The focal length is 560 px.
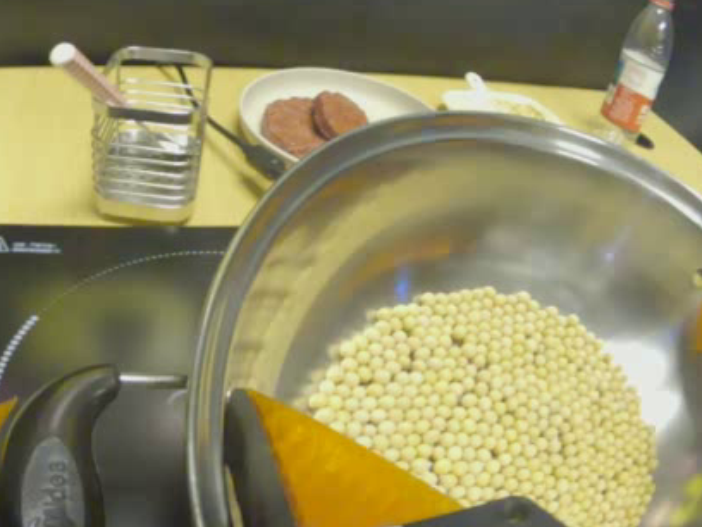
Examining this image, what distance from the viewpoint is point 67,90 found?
19.24 inches

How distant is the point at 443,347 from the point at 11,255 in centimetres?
23.6

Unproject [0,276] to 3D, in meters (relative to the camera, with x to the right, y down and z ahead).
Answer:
(-0.186, 0.014, 0.254)

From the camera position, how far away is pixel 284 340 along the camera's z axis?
0.653 feet

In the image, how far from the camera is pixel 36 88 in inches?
18.82

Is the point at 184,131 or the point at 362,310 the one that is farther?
the point at 184,131

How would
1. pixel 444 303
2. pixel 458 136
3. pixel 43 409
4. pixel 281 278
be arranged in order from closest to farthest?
1. pixel 43 409
2. pixel 281 278
3. pixel 458 136
4. pixel 444 303

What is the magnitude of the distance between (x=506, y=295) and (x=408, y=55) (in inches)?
19.64

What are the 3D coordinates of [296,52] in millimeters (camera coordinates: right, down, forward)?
(-53, -281, 611)

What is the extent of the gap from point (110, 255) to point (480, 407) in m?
0.216

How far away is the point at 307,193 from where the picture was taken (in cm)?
17.8

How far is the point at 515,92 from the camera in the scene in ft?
2.432

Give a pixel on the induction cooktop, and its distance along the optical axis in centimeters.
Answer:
[67,303], 25.7 centimeters

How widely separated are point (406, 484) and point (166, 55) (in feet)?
1.337

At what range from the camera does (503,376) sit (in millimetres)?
244

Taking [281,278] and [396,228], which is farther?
[396,228]

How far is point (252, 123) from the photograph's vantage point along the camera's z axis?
512mm

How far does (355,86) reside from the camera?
59.7 centimetres
